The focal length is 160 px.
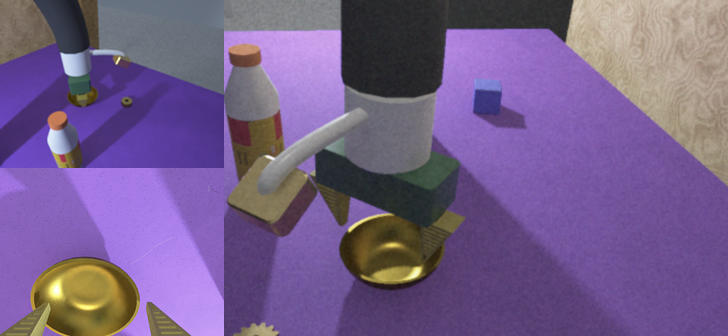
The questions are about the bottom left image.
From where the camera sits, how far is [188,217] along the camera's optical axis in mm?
147

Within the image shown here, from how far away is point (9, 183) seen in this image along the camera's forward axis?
5.06 inches

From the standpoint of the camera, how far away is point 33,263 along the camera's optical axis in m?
0.16

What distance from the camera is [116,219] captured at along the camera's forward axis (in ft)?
0.48

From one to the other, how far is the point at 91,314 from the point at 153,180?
0.15 meters

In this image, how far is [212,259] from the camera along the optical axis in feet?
0.55

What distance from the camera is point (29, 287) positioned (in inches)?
6.87

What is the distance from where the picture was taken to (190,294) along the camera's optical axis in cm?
18.9

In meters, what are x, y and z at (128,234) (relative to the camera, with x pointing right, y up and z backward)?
(0.016, 0.016, -0.152)

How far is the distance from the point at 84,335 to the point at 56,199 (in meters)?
0.14

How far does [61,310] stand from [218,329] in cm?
20.8

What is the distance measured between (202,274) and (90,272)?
120 mm

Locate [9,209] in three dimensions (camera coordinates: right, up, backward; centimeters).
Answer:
(-8.6, 3.6, -13.7)

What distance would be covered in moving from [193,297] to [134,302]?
0.08m

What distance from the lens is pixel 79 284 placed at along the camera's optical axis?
0.17 metres

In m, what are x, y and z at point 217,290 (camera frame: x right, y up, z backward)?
(0.122, -0.044, -0.187)

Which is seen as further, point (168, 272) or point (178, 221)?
point (168, 272)

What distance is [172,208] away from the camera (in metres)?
0.14

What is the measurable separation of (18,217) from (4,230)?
0.02 m
